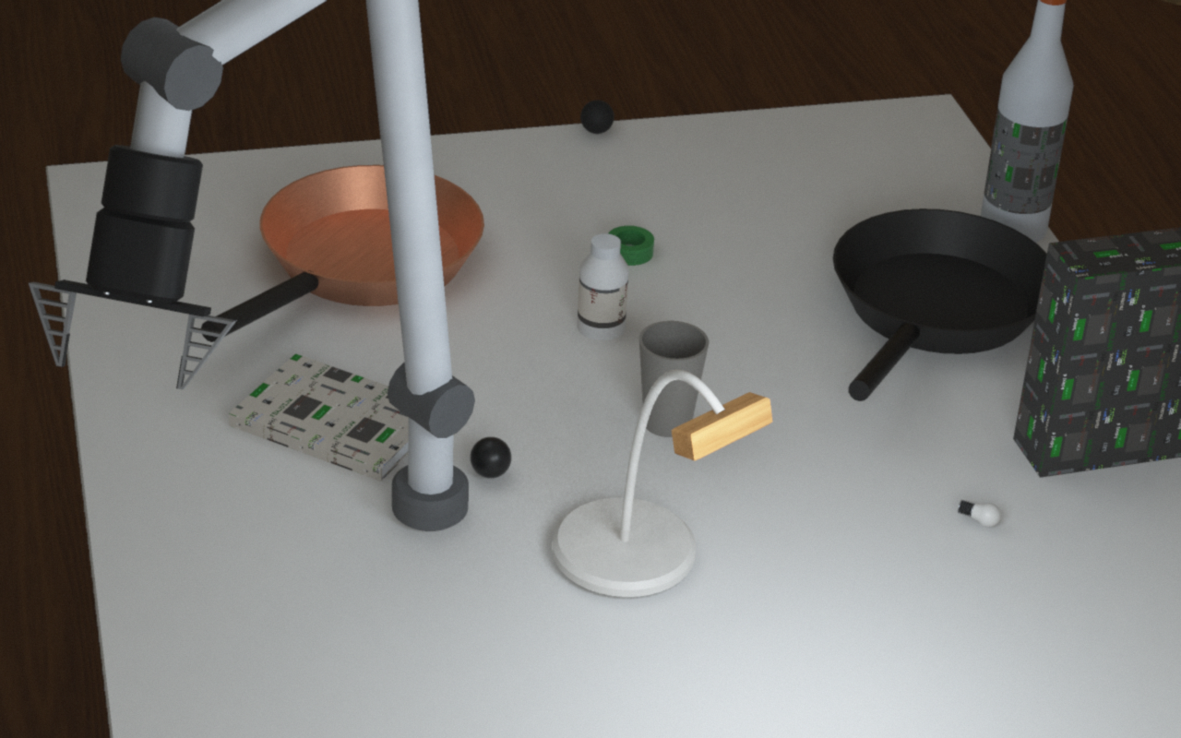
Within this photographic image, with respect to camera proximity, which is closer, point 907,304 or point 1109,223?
point 907,304

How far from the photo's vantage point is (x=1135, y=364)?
7.531 feet

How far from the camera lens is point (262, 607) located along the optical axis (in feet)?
7.02

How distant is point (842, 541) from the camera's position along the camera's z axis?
2254 millimetres

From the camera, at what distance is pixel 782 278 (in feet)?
8.59

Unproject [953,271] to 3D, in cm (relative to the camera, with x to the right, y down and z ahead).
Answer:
(39.6, -10.6, 263.8)

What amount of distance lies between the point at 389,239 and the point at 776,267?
1.387 ft

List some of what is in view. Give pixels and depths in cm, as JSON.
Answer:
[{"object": "ball", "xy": [597, 116], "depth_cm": 283.0}, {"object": "bottle", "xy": [602, 290], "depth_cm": 247.0}]

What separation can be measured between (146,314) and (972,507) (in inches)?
34.37

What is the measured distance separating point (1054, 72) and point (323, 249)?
0.81 meters

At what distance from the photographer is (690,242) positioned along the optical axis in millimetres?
2670

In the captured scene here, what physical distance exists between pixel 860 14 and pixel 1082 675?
279.2 centimetres

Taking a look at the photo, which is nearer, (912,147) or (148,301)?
(148,301)

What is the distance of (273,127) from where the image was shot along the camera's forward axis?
14.002 feet

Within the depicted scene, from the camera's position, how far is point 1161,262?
2.24 m

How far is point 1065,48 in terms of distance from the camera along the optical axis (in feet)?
15.27

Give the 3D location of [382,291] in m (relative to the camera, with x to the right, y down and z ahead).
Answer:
(-0.216, -0.081, 2.510)

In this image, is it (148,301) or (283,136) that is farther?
(283,136)
